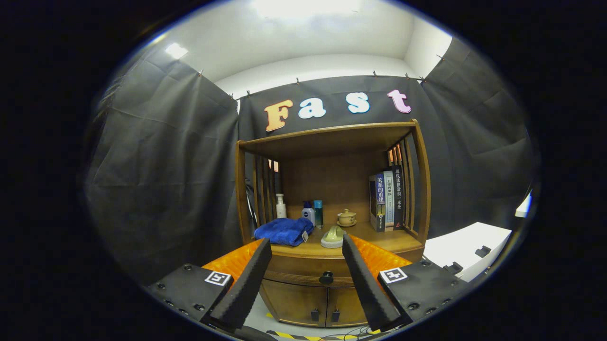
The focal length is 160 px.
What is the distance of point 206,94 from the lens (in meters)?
0.96

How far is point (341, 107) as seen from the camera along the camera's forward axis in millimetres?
1283

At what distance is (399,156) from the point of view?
526mm

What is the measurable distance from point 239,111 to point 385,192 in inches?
64.63

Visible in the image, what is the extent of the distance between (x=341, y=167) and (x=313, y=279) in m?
0.57

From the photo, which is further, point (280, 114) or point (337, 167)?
point (280, 114)

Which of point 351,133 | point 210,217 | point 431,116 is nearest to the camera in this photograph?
point 351,133

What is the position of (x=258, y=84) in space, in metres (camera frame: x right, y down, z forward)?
(-0.643, -1.377, 1.608)

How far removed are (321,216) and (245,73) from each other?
2.52 m

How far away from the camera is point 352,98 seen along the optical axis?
127.5 cm

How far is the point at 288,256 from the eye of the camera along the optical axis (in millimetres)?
394

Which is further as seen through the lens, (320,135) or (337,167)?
(337,167)

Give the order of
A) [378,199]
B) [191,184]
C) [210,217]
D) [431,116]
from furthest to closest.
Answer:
[431,116] → [210,217] → [191,184] → [378,199]

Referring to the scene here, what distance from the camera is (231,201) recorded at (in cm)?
111.3

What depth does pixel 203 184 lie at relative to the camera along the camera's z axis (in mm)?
866

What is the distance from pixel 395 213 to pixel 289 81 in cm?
186.2

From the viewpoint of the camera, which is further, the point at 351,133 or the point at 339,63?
the point at 339,63

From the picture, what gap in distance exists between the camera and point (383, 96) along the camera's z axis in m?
1.21

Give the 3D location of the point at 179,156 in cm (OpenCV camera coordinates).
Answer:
(-78.0, -14.0, 69.0)

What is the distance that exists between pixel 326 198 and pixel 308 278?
0.45 metres

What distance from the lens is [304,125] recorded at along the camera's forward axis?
4.336 ft

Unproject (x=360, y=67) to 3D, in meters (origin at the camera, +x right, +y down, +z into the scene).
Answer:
(0.646, -1.564, 1.372)

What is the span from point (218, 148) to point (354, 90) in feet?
4.62
